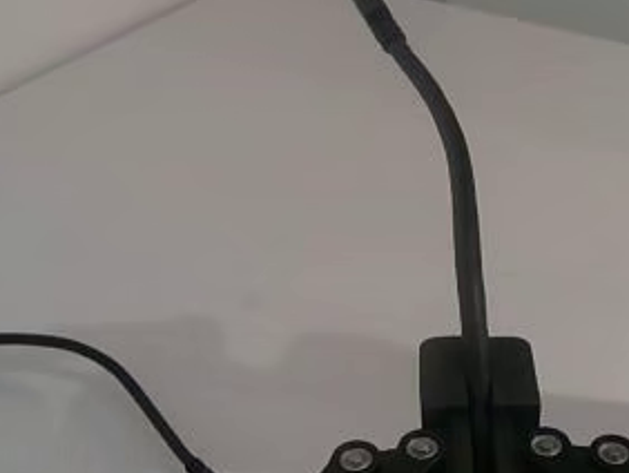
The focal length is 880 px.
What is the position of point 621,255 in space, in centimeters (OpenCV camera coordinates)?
(15.3, 0.9, 42.3)

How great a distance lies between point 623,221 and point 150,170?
27.1 cm

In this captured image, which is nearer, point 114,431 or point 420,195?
point 114,431

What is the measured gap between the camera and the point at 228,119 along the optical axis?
0.587m

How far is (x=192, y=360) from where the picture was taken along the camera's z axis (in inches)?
15.16

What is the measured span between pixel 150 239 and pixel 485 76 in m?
0.286

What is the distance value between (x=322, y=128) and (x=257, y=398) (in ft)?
0.825

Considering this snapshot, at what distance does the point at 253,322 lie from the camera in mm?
405

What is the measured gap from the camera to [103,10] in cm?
69.0

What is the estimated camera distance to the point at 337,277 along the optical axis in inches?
16.93

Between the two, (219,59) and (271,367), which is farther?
(219,59)

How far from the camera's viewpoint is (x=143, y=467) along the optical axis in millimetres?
337

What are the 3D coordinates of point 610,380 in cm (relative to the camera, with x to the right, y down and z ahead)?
(12.3, 6.0, 35.2)

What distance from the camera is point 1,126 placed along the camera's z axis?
1.911ft

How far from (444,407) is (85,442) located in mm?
230

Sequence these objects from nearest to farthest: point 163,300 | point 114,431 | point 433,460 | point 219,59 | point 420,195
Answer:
point 433,460 < point 114,431 < point 163,300 < point 420,195 < point 219,59

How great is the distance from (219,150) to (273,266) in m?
0.133

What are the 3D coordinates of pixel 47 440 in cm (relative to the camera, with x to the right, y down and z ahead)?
(-10.1, 7.9, 35.3)

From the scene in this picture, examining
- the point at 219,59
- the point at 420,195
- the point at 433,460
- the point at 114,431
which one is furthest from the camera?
the point at 219,59

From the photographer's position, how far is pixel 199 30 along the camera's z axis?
720mm

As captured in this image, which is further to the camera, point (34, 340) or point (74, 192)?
point (74, 192)

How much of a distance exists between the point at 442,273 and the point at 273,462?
0.140 meters

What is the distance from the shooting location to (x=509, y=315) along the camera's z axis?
391 millimetres
